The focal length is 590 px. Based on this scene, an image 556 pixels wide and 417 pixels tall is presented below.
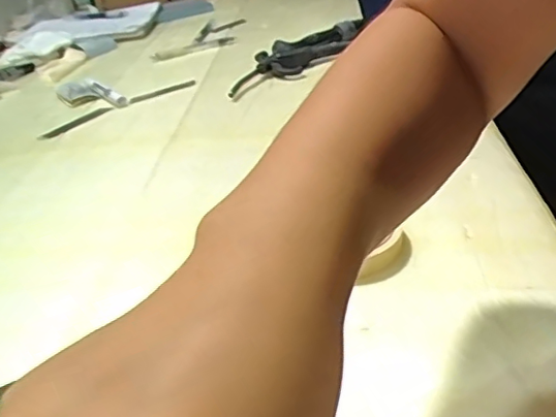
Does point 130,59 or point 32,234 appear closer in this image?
point 32,234

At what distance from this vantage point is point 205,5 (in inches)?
41.17

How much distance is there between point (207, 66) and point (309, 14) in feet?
0.92

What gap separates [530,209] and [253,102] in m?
0.36

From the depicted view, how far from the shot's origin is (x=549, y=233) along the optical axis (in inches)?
16.63

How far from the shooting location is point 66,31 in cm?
96.6

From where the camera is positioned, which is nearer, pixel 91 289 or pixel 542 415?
pixel 542 415

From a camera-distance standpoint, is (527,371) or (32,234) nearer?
(527,371)

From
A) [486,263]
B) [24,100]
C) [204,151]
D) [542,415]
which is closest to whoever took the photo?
[542,415]

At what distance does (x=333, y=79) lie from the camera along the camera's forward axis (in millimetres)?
261

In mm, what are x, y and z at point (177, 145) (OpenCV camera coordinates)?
(-102, -64, 596)

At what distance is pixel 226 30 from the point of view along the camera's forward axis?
925mm

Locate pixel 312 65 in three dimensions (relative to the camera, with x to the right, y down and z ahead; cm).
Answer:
(4.4, -18.3, 75.4)

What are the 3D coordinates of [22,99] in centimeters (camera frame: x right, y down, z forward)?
(-33.2, -14.1, 76.5)

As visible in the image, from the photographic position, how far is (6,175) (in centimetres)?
57.7

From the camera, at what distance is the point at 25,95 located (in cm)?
78.2

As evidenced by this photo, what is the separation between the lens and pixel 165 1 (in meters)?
1.05

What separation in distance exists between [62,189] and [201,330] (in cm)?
43.1

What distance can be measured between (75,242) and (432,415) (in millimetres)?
295

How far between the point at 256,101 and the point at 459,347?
1.463ft

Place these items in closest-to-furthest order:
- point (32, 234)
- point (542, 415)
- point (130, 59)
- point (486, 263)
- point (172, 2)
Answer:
point (542, 415)
point (486, 263)
point (32, 234)
point (130, 59)
point (172, 2)

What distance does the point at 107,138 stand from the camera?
0.64 meters

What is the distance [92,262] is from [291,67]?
40.9 centimetres
